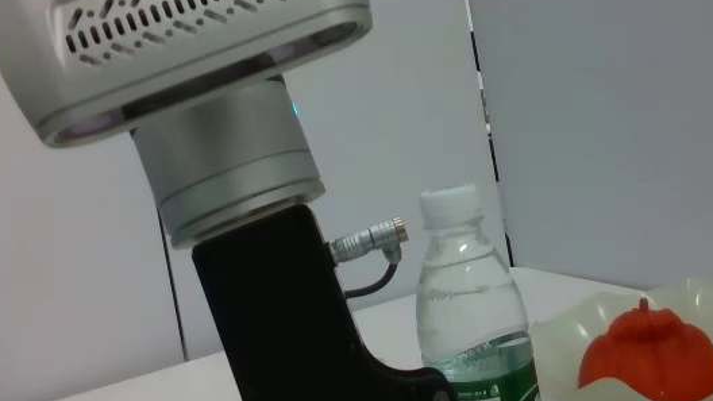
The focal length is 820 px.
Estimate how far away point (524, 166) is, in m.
0.967
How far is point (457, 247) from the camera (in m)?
0.390
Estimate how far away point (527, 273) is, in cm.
96.4
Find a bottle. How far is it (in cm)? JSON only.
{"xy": [473, 324], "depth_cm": 37.4}
